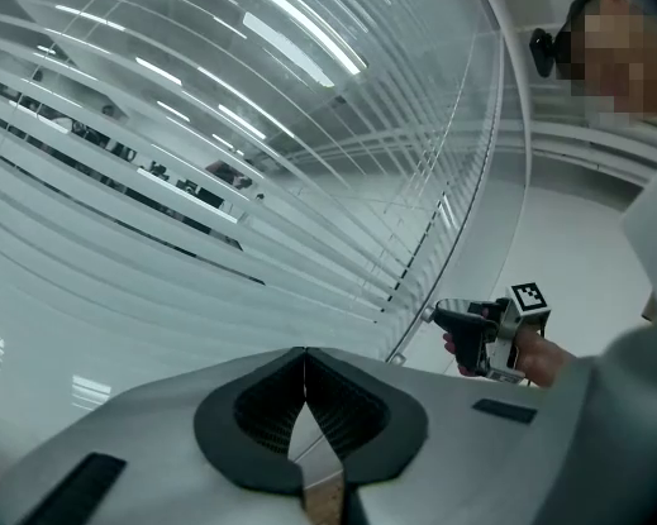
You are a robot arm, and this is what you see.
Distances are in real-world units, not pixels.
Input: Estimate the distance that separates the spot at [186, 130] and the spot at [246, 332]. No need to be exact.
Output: Around 0.17 metres.
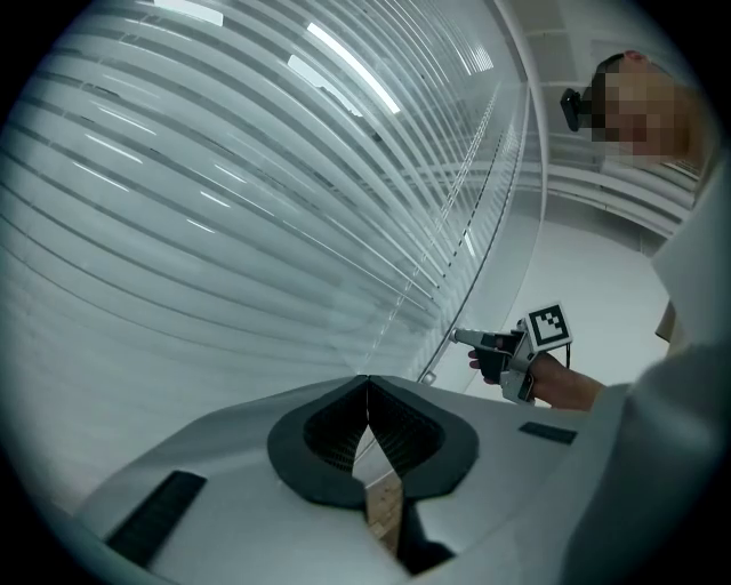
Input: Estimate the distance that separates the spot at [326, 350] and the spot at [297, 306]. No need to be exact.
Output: Around 0.06 metres.
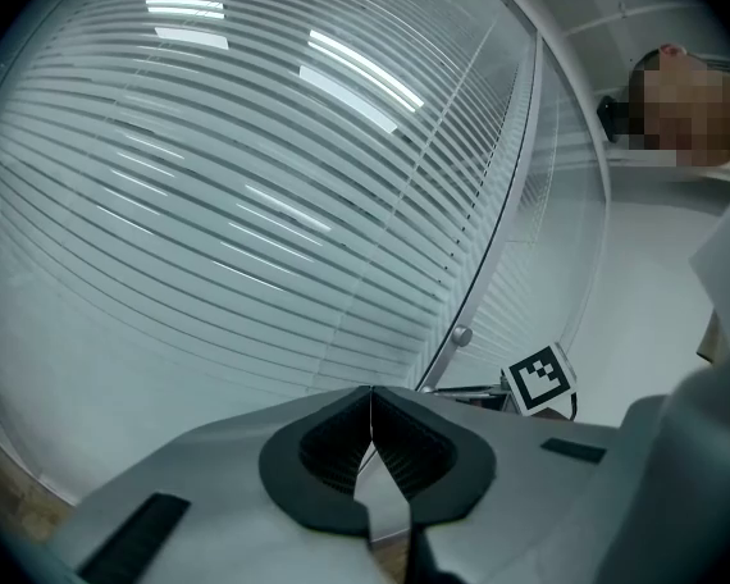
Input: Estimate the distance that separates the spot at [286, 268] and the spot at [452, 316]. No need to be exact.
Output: Around 0.24 metres.
